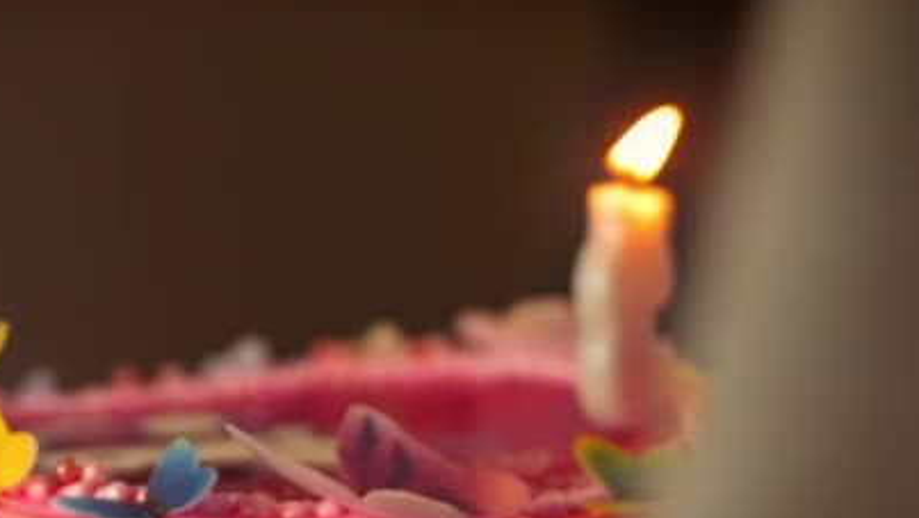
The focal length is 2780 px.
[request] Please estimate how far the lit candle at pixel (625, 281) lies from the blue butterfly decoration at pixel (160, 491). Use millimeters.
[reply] ~154 mm
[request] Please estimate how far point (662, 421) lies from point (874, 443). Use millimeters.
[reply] ~229 mm
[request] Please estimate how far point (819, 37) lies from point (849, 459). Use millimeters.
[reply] ~66 mm
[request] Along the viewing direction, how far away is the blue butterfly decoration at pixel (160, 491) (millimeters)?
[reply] ~521 mm
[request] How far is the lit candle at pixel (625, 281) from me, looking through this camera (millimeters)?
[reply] ~631 mm
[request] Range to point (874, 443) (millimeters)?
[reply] ~421 mm
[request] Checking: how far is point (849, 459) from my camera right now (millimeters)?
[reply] ~421 mm
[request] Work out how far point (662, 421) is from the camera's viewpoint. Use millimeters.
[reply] ~650 mm
